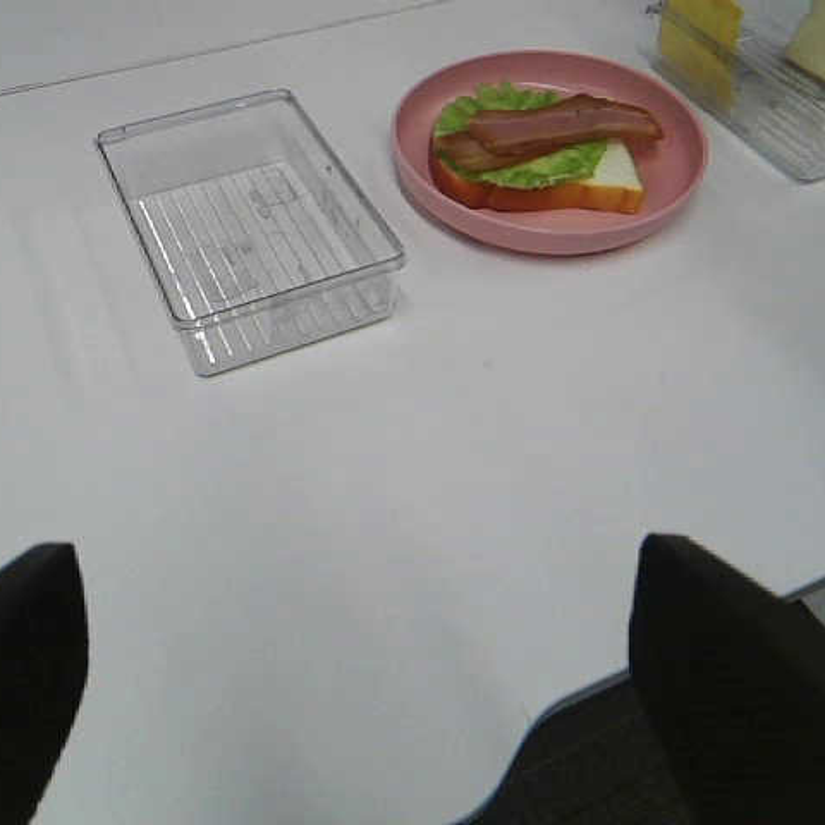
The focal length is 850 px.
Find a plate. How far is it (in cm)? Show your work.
Location: (671, 167)
Endpoints: (394, 152), (707, 152)
Apparent span = 707 - 394 = 313 px
Real span ≈ 20.3 cm
Distance from the camera = focal length * real span / apparent span = 850 * 20.3 / 313 = 55.1 cm
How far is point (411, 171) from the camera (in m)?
0.555
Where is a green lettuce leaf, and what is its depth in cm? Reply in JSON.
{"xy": [568, 164], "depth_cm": 55.5}
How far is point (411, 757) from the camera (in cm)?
34.0
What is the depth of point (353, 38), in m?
0.716
